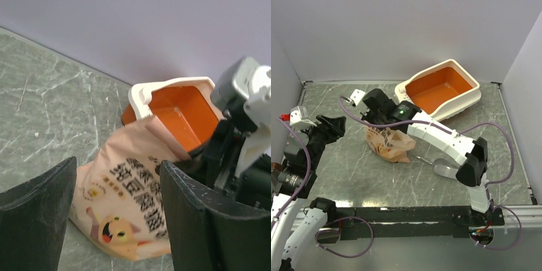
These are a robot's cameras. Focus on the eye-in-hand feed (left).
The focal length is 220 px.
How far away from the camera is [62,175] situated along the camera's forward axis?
0.384 ft

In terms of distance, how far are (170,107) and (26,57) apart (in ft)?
1.65

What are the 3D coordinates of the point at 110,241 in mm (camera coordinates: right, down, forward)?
(-40, 171, 353)

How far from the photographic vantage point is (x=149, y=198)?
1.073 feet

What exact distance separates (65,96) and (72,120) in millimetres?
73

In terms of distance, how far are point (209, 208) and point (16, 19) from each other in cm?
67.0

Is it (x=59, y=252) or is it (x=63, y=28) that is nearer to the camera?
(x=59, y=252)

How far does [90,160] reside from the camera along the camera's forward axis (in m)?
0.52

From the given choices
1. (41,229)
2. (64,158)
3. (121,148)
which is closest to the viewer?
(41,229)

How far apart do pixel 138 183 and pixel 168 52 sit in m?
0.49

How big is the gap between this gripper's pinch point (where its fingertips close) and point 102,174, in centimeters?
18.5

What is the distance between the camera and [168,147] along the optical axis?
0.26 metres

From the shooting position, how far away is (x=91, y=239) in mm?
385

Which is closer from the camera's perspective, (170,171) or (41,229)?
(41,229)

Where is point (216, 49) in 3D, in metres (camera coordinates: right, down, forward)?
(0.247, -0.264, 0.681)

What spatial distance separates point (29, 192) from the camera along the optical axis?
8.5 centimetres

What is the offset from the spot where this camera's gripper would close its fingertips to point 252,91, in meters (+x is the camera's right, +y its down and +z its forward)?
(0.090, -0.048, 0.003)

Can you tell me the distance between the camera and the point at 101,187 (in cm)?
33.7

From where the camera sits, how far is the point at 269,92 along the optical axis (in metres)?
0.14

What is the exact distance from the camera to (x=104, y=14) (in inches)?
22.35

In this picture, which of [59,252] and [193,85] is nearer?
[59,252]

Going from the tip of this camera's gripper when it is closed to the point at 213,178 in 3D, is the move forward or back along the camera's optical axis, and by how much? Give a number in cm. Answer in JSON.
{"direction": "forward", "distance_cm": 5.2}

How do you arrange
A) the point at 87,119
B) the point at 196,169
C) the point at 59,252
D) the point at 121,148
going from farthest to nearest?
1. the point at 87,119
2. the point at 121,148
3. the point at 196,169
4. the point at 59,252

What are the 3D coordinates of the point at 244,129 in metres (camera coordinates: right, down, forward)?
(0.086, -0.005, 0.177)

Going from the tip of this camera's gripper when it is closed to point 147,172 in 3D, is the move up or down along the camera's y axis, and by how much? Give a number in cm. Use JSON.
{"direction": "down", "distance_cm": 3.3}

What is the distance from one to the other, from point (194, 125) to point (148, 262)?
0.51 metres

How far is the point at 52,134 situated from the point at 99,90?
0.747 ft
